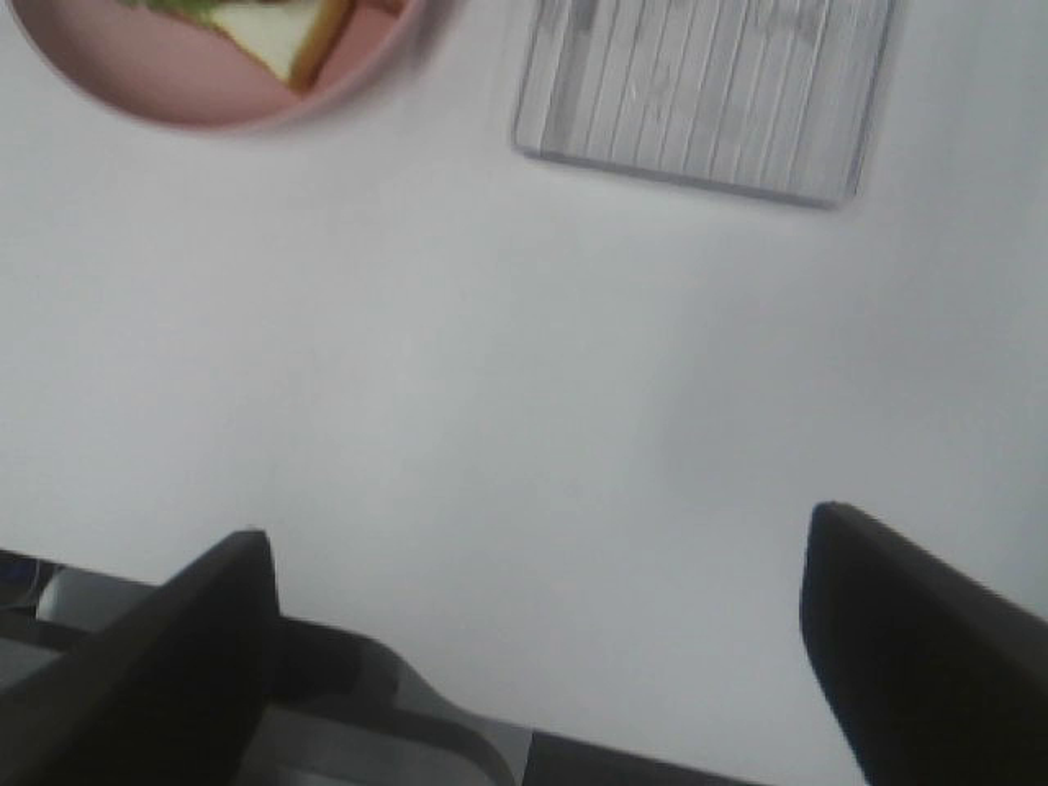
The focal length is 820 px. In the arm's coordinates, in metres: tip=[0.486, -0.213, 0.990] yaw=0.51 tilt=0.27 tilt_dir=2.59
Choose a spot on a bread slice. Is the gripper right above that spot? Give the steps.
Bread slice: at (289, 33)
Spot straight below the gripper: (585, 363)
Error right in the picture ≈ -0.128 m
Error up in the picture ≈ 0.139 m
Picture right, in the arm's axes = (cos(yaw), sin(yaw)) = (cos(0.51), sin(0.51)) = (0.873, 0.488)
Picture up, in the arm's axes = (-sin(yaw), cos(yaw)) = (-0.488, 0.873)
Move = error right × picture right + error up × picture up = -0.128 × (0.873, 0.488) + 0.139 × (-0.488, 0.873) = (-0.180, 0.059) m
Goal = tip + move = (0.486, -0.213) + (-0.180, 0.059) = (0.306, -0.154) m
Distance to move = √((-0.180)² + 0.059²) = 0.189 m
Lined up (within 0.02 m)? 0.189 ≥ 0.02, so no
